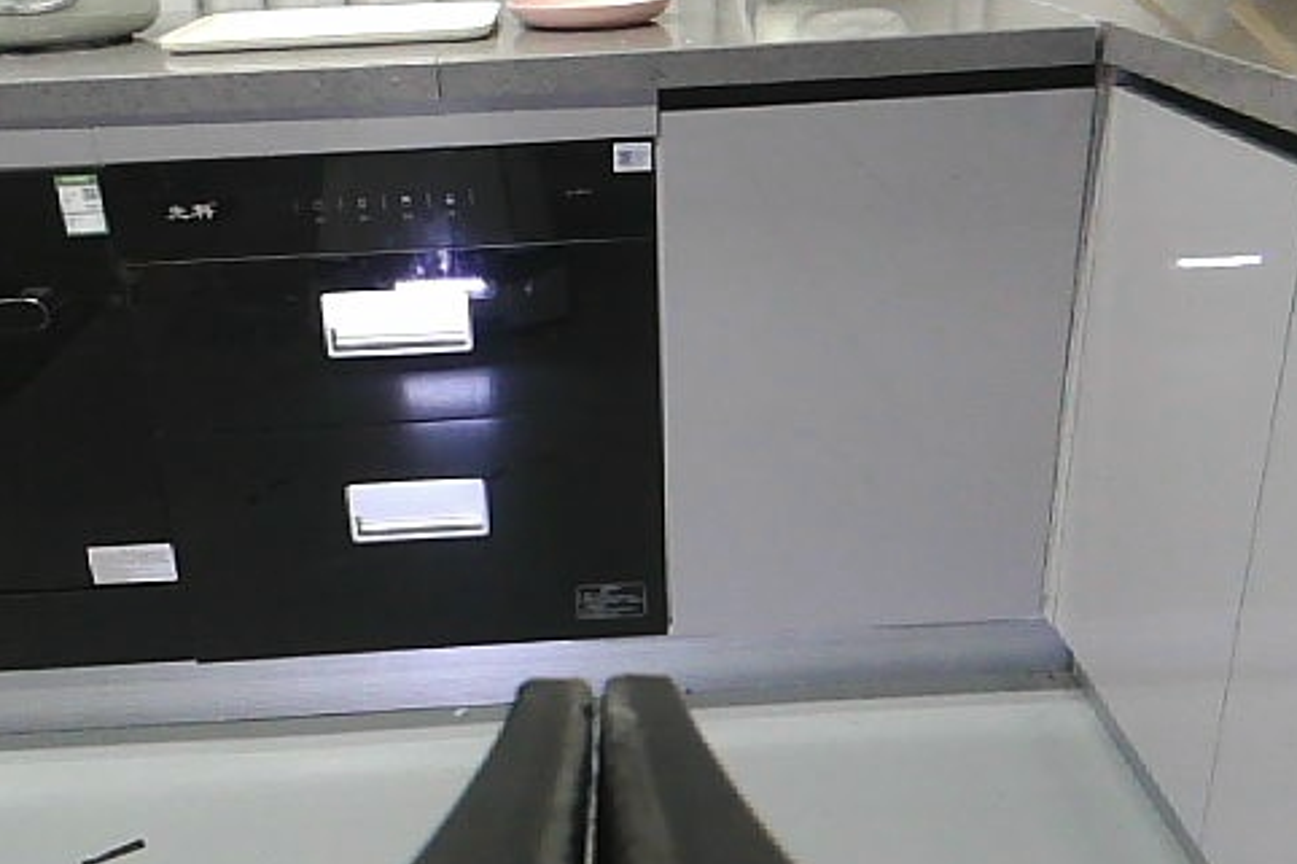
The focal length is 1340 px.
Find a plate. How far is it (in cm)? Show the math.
Position in the image: (609, 6)
Edges: (509, 9), (663, 9)
Apparent span = 663 - 509 = 154 px
Real span ≈ 17.7 cm
Depth = focal length · real span / apparent span = 1340 · 17.7 / 154 = 154.0 cm
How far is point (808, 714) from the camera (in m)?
1.699
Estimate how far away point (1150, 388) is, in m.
1.321
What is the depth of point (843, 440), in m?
1.572
